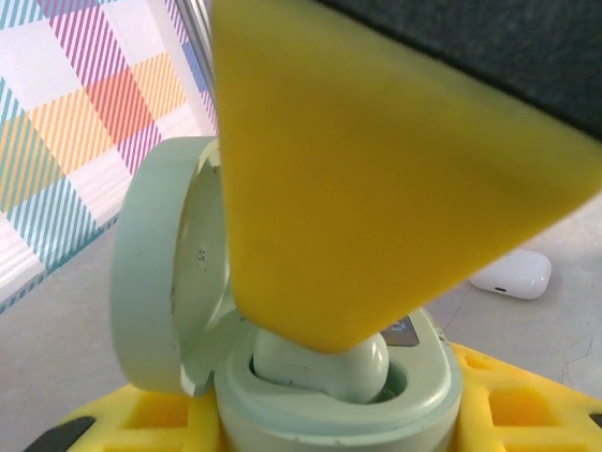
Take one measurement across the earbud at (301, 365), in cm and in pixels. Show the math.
True size ≈ 1.9 cm
Endpoints: (253, 364), (387, 368)
Apparent size = √((387 - 253)² + (368 - 364)²) = 134 px
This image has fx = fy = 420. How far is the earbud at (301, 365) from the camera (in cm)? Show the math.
Depth = focal length × true size / apparent size = 420 × 1.9 / 134 = 6.0 cm
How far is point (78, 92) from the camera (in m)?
0.563
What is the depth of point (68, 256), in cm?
55.0
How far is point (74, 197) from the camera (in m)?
0.559
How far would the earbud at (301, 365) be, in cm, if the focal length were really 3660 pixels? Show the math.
Depth = focal length × true size / apparent size = 3660 × 1.9 / 134 = 51.9 cm
